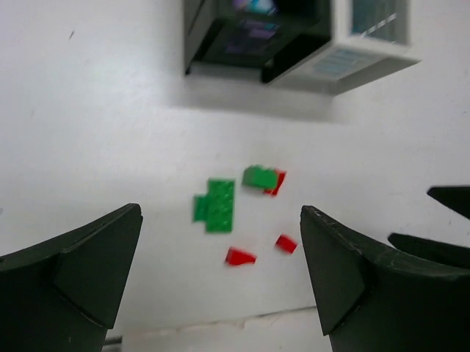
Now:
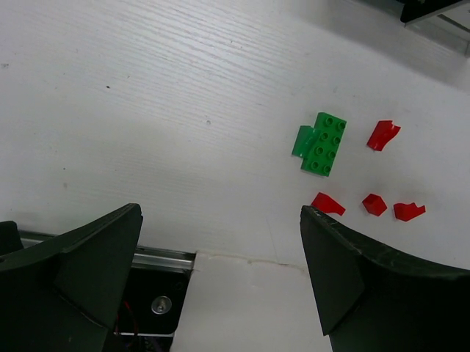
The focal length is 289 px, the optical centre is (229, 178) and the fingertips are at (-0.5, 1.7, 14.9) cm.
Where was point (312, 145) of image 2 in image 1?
[208, 209]
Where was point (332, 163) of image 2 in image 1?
[232, 219]
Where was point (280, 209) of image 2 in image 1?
[195, 272]
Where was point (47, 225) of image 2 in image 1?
out of view
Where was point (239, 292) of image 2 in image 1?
out of view
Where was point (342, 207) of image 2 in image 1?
[254, 255]
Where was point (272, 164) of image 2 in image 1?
[177, 234]
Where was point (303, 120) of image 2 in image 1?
[195, 189]
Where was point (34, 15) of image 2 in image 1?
out of view
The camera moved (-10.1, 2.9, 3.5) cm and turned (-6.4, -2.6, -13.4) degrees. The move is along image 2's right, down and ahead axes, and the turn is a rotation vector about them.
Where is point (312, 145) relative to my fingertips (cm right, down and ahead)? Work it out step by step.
Same point in image 1: (208, 209)
Lens distortion: small
Corrected for the turn = (208, 209) rotated by (6.4, 2.6, 13.4) degrees = (218, 173)
Disparity in x = 218 − 312 = -94 px
Pixels from centre = 218 − 229 = -11 px
Depth = (focal length × move right − pixels from centre × move ahead) ÷ disparity = (289 × (-10.1) − (-11) × 3.5) ÷ (-94) = (-2918.9 − (-38.5)) ÷ (-94) = -2880.4 ÷ (-94) = 30.6 cm
Right of the camera = (x − centre x) × depth ÷ focal length = (312 − 229) × 30.6 ÷ 289 = 8.8 cm
Down from the camera = (y − centre y) × depth ÷ focal length = (145 − 178) × 30.6 ÷ 289 = -3.5 cm
Offset = (right, down, depth) − fingertips = (8.8, -3.5, 30.6) − (-0.5, 1.7, 14.9) = (9.3, -5.2, 15.7) cm
Between the fingers? no
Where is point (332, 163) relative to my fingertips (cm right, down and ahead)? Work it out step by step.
Same point in image 1: (232, 219)
Lens distortion: small
Corrected for the turn = (232, 219) rotated by (6.4, 2.6, 13.4) degrees = (239, 188)
Disparity in x = 239 − 332 = -93 px
Pixels from centre = 239 − 229 = 10 px
Depth = (focal length × move right − pixels from centre × move ahead) ÷ disparity = (289 × (-10.1) − 10 × 3.5) ÷ (-93) = (-2918.9 − 35) ÷ (-93) = -2953.9 ÷ (-93) = 31.8 cm
Right of the camera = (x − centre x) × depth ÷ focal length = (332 − 229) × 31.8 ÷ 289 = 11.3 cm
Down from the camera = (y − centre y) × depth ÷ focal length = (163 − 178) × 31.8 ÷ 289 = -1.7 cm
Offset = (right, down, depth) − fingertips = (11.3, -1.7, 31.8) − (-0.5, 1.7, 14.9) = (11.8, -3.4, 16.9) cm
Between the fingers? no
